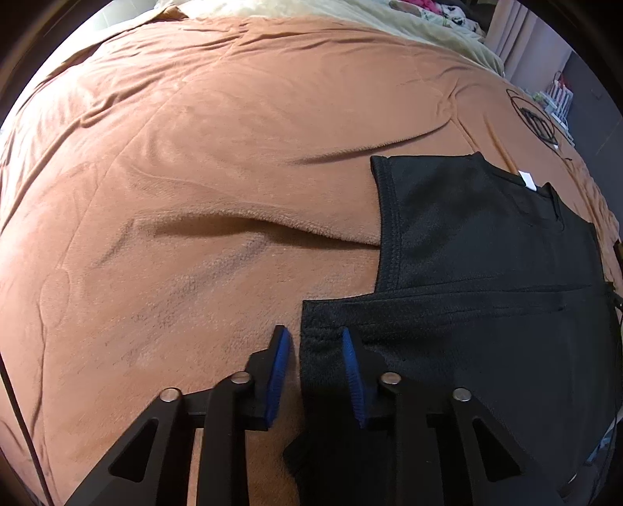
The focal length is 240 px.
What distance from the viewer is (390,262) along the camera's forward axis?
0.127m

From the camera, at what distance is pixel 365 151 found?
0.171 m

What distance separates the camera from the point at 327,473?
0.081 meters

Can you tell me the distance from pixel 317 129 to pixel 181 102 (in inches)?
7.02

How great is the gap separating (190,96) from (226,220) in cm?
22.9

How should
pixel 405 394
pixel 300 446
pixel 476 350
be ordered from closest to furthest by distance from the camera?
pixel 405 394
pixel 300 446
pixel 476 350

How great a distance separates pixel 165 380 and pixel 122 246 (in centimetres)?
8.8

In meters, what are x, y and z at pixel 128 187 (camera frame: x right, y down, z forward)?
(-0.145, -0.064, 0.137)

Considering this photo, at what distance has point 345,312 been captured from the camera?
0.113m

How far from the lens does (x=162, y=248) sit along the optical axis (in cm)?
11.7

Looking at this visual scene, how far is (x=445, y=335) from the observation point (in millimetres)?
110

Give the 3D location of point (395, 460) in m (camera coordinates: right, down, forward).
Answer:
(0.020, 0.047, 0.041)

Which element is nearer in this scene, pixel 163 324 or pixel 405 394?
pixel 405 394

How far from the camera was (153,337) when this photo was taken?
9.8 centimetres

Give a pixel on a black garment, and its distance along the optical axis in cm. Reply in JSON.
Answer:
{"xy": [486, 280], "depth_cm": 12.5}

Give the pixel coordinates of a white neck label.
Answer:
(527,179)

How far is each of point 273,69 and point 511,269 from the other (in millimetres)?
364

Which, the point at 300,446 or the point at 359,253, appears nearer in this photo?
the point at 300,446

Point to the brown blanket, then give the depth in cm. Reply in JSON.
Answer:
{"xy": [203, 164], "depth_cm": 15.1}

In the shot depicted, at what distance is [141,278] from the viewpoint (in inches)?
4.31
